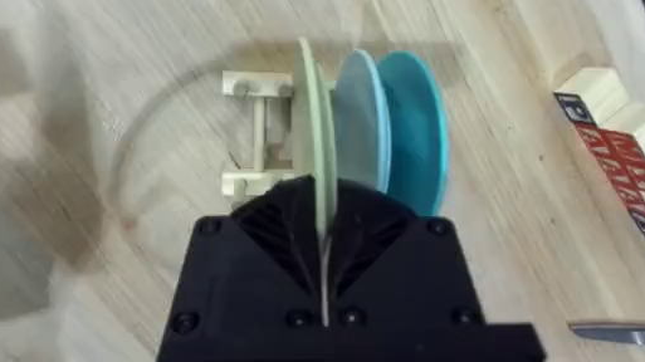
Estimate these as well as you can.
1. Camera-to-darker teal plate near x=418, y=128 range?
That's 238 millimeters.
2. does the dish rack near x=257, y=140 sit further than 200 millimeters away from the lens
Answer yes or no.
Yes.
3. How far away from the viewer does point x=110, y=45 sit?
It's 292 millimeters away.
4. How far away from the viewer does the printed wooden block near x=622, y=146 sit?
Depth: 317 millimeters.
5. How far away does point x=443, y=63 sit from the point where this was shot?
Roughly 327 millimeters.
